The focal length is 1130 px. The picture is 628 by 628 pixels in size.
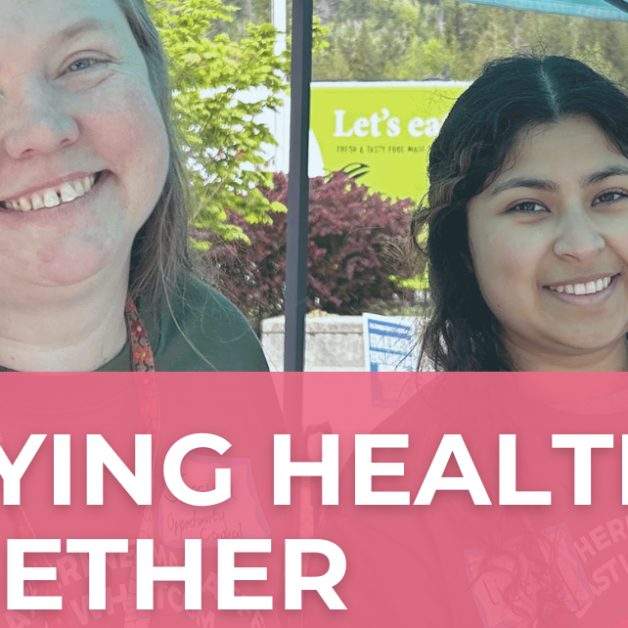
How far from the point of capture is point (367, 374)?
193 inches

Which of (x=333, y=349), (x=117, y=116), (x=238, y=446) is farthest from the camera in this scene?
(x=333, y=349)

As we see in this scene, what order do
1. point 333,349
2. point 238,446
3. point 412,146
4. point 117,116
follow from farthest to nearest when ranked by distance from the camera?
point 412,146
point 333,349
point 238,446
point 117,116

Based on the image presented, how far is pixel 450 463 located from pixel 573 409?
0.21 metres

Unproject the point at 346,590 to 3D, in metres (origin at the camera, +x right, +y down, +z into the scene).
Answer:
(0.05, 0.38, 1.56)

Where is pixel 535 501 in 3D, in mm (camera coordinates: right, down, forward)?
(314, 266, 1614)

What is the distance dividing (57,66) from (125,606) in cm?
64

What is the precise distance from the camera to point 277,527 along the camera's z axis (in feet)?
5.16

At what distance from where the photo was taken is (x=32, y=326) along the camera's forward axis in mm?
1336

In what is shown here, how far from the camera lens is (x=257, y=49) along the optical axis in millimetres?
9173

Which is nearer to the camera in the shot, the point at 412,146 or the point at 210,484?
the point at 210,484

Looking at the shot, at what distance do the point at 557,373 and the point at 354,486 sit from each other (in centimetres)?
37

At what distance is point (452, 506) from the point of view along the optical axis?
5.19 feet

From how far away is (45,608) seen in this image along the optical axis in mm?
1269

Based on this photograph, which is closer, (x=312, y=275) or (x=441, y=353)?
(x=441, y=353)

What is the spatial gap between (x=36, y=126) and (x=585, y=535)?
933mm

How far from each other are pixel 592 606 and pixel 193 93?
1686 millimetres

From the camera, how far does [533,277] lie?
165 cm

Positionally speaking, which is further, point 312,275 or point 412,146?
point 412,146

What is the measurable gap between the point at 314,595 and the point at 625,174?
77cm

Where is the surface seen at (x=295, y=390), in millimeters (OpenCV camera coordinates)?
(-40, 170, 2500)

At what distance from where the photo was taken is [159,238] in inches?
63.6

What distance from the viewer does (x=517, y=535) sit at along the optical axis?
1.58m
